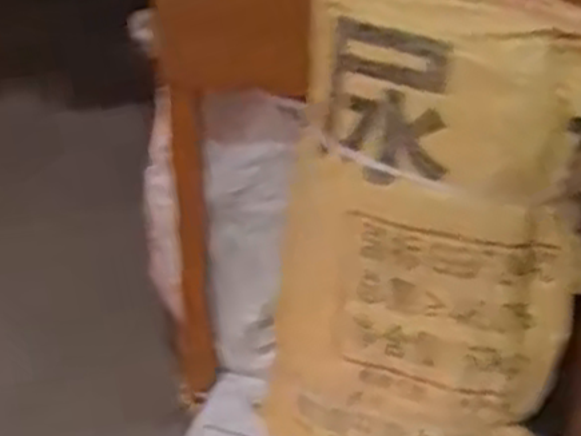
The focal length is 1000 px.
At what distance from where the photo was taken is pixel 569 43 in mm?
920

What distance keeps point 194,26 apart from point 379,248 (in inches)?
14.01

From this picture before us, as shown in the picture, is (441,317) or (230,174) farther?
(230,174)

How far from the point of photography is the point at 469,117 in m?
0.954

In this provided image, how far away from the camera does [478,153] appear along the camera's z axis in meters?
0.966

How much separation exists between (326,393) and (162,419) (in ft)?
1.151

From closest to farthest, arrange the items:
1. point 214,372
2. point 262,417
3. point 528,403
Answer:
point 528,403 < point 262,417 < point 214,372

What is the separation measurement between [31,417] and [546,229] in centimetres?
84.2

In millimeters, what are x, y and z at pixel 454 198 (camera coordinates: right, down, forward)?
(159, -19, 991)

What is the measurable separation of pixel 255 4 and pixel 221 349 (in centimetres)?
47.8

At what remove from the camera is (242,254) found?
1.283 meters

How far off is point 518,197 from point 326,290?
0.763 feet

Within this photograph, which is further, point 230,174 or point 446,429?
point 230,174

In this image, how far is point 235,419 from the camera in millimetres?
1257

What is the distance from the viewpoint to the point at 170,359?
4.647 feet

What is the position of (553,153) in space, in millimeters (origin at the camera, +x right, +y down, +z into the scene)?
(246, -61, 965)

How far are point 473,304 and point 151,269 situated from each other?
52.5 centimetres

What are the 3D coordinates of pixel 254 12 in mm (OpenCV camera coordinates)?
(-41, -231, 1122)

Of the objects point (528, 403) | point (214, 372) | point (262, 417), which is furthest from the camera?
point (214, 372)

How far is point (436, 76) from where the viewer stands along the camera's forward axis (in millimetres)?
946

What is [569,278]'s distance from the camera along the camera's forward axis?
104.5cm

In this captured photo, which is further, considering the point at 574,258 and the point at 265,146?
the point at 265,146

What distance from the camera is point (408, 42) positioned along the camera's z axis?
0.937m
